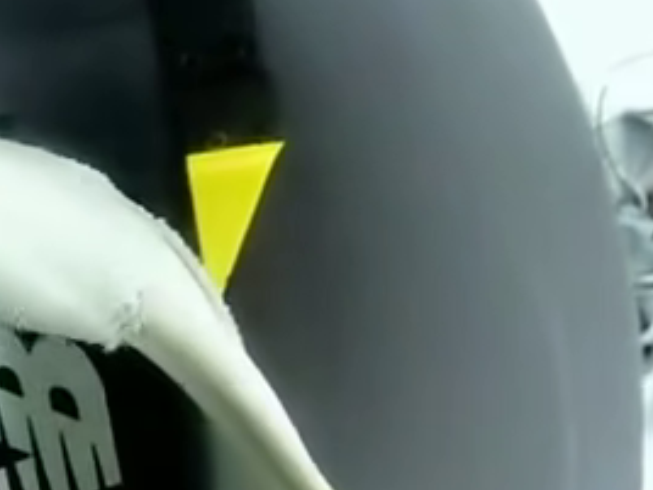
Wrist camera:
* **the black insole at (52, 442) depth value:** 8.7 centimeters
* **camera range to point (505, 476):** 17.1 centimeters
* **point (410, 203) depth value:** 16.7 centimeters
